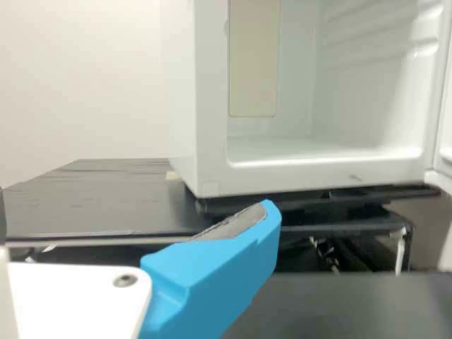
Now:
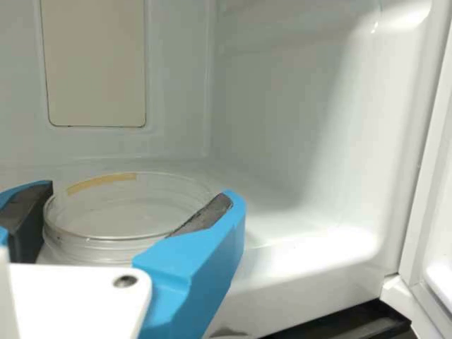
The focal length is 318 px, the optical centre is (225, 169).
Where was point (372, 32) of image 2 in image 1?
[414, 57]
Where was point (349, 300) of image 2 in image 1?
[407, 178]
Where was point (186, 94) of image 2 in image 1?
[299, 98]
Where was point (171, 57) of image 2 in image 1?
[292, 76]
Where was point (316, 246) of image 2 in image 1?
[390, 155]
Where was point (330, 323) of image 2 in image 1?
[398, 189]
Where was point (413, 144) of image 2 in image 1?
[435, 104]
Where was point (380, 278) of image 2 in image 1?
[423, 170]
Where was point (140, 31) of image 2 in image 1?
[277, 62]
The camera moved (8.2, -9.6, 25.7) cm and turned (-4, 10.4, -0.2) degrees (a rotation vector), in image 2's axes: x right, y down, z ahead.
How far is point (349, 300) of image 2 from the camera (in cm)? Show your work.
In image 1: (407, 178)
Lens distortion: small
With the camera's turn undone = (407, 178) rotated by (4, -10.4, 0.2) degrees = (337, 156)
Parallax in y = 156 - 300 = -144 px
Pixels from centre = 156 - 169 = -13 px
Depth = (focal length · move down - pixels from centre · move ahead) / parallax = (318 · (-9.6) - (-13) · 25.7) / (-144) = (-3052.8 - (-334.1)) / (-144) = -2718.7 / (-144) = 18.9 cm
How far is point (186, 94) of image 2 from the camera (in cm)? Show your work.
In image 1: (299, 98)
Lens distortion: small
With the camera's turn undone = (299, 98) rotated by (4, -10.4, 0.2) degrees = (241, 77)
Parallax in x = 241 - 186 = 55 px
Pixels from centre = 241 - 225 = 16 px
Depth = (focal length · move right - pixels from centre · move ahead) / parallax = (318 · 8.2 - 16 · 25.7) / 55 = (2607.6 - 411.2) / 55 = 2196.4 / 55 = 39.9 cm
